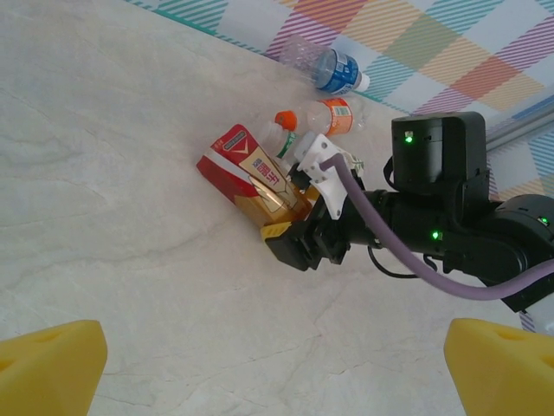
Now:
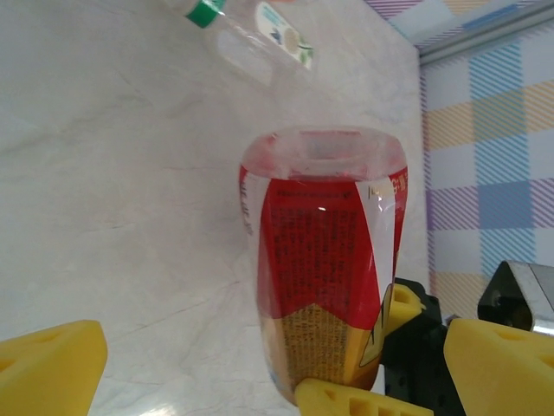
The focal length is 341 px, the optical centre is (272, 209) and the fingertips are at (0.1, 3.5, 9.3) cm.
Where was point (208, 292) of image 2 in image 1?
[298, 341]
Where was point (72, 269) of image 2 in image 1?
[212, 314]
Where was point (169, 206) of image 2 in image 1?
[269, 276]
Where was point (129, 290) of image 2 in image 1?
[244, 332]
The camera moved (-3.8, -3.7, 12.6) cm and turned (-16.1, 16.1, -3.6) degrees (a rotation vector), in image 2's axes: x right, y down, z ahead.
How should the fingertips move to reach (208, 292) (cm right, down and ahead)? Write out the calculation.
In image 1: (298, 341)
Lens distortion: small
Without the rotation = (298, 341) rotated by (16.1, -16.1, 3.6) degrees = (197, 239)
Disparity in y = 239 − 292 = -53 px
Pixels from centre = 239 − 209 = 30 px
Depth = (focal length × move down − pixels from centre × move ahead) ÷ disparity = (341 × (-3.7) − 30 × 12.6) ÷ (-53) = (-1261.7 − 378) ÷ (-53) = -1639.7 ÷ (-53) = 30.9 cm
Right of the camera = (x − centre x) × depth ÷ focal length = (208 − 272) × 30.9 ÷ 341 = -5.8 cm
Down from the camera = (y − centre y) × depth ÷ focal length = (292 − 209) × 30.9 ÷ 341 = 7.5 cm
Offset = (right, down, depth) − fingertips = (-5.8, 7.5, 30.9) − (0.1, 3.5, 9.3) = (-5.9, 4.0, 21.6) cm
Between the fingers? no
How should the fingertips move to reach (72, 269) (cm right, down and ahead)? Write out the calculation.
In image 1: (212, 314)
Lens distortion: small
Without the rotation = (212, 314) rotated by (16.1, -16.1, 3.6) degrees = (106, 212)
Disparity in y = 212 − 269 = -57 px
Pixels from centre = 212 − 209 = 3 px
Depth = (focal length × move down − pixels from centre × move ahead) ÷ disparity = (341 × (-3.7) − 3 × 12.6) ÷ (-57) = (-1261.7 − 37.8) ÷ (-57) = -1299.5 ÷ (-57) = 22.8 cm
Right of the camera = (x − centre x) × depth ÷ focal length = (72 − 272) × 22.8 ÷ 341 = -13.4 cm
Down from the camera = (y − centre y) × depth ÷ focal length = (269 − 209) × 22.8 ÷ 341 = 4.0 cm
Offset = (right, down, depth) − fingertips = (-13.4, 4.0, 22.8) − (0.1, 3.5, 9.3) = (-13.5, 0.5, 13.5) cm
Between the fingers? no
